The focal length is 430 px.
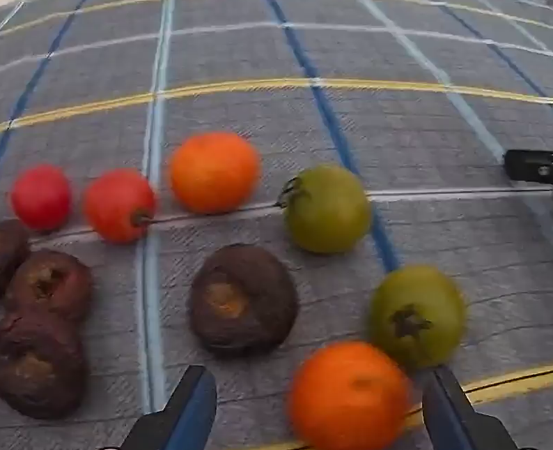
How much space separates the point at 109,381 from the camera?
0.463 ft

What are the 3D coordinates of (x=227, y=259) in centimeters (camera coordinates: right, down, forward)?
(-1.7, 1.2, 14.8)

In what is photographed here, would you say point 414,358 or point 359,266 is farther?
point 359,266

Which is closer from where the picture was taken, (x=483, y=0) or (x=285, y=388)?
(x=285, y=388)

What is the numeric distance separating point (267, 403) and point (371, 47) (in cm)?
29.5

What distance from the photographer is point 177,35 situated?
33.1cm

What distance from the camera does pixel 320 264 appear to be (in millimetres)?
179

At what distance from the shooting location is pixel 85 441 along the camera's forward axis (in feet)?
0.410

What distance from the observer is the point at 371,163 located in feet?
0.742

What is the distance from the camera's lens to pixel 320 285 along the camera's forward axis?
0.566ft

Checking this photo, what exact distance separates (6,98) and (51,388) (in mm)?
249

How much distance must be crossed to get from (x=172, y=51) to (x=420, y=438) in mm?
306

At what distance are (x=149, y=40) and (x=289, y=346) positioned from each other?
28.4 centimetres

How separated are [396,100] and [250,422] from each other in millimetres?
223

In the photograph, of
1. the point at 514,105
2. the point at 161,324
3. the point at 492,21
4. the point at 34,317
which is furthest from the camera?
the point at 492,21

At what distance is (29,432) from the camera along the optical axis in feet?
0.408

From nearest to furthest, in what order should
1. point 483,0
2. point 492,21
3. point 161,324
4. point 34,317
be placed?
point 34,317
point 161,324
point 492,21
point 483,0

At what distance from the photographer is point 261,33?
0.335 metres

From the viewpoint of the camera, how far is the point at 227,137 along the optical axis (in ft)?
0.611

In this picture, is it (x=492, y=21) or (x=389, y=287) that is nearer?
(x=389, y=287)

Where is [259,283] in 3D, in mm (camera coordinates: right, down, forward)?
(-6, 19, 142)

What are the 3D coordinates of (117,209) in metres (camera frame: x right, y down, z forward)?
(-0.065, -0.007, 0.167)

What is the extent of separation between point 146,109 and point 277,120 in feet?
0.270
